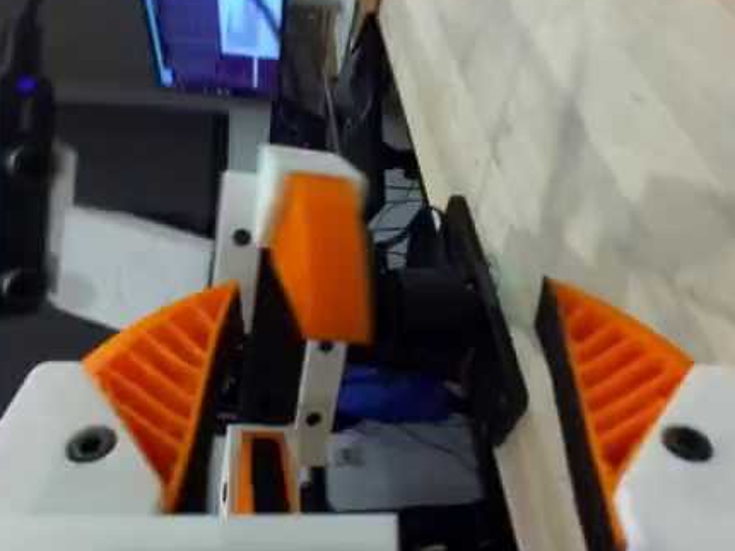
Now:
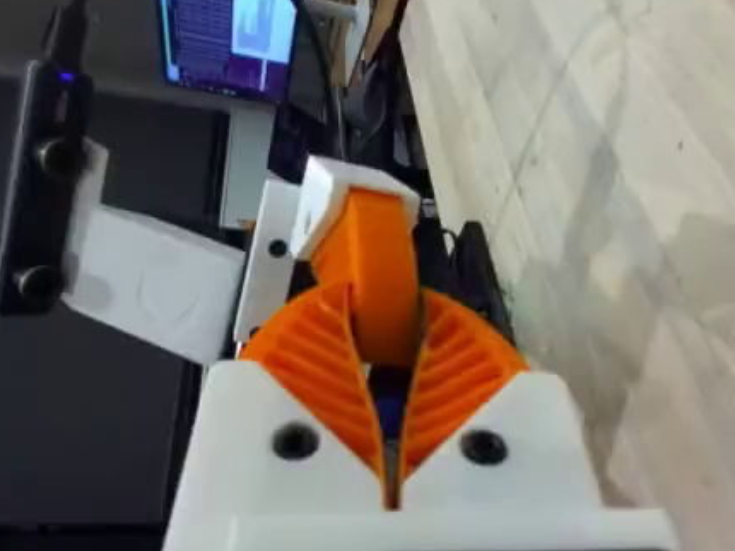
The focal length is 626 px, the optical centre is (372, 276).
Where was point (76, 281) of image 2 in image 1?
[57, 280]
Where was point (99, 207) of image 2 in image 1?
[74, 209]
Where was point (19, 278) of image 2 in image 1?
[2, 280]
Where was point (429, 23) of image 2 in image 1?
[404, 2]
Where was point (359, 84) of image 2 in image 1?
[346, 70]
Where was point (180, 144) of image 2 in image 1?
[182, 148]
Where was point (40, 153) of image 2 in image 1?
[8, 160]
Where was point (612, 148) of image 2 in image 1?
[577, 109]
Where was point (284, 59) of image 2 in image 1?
[275, 54]
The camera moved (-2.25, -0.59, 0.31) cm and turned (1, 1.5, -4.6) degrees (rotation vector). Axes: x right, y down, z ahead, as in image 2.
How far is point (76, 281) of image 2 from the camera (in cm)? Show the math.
Same point in image 1: (57, 280)
Lens distortion: small
With the camera's turn undone = (57, 280) rotated by (-1, -1.5, 4.6) degrees = (36, 265)
Parallax in x = 36 - 76 = -40 px
Pixels from centre = 36 - 372 = -336 px
Depth = (focal length * move right - pixels from centre * move ahead) / parallax = (626 * (-2.25) - (-336) * 0.31) / (-40) = (-1408.5 - (-104.16)) / (-40) = -1304.34 / (-40) = 32.6 cm
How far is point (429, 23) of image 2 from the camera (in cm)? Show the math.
Same point in image 1: (404, 2)
Lens distortion: small
With the camera's turn undone = (404, 2) rotated by (-1, -1.5, 4.6) degrees = (409, 18)
Parallax in x = 409 - 429 = -20 px
Pixels from centre = 409 - 372 = 37 px
Depth = (focal length * move right - pixels from centre * move ahead) / parallax = (626 * (-2.25) - 37 * 0.31) / (-20) = (-1408.5 - 11.47) / (-20) = -1419.97 / (-20) = 71.0 cm
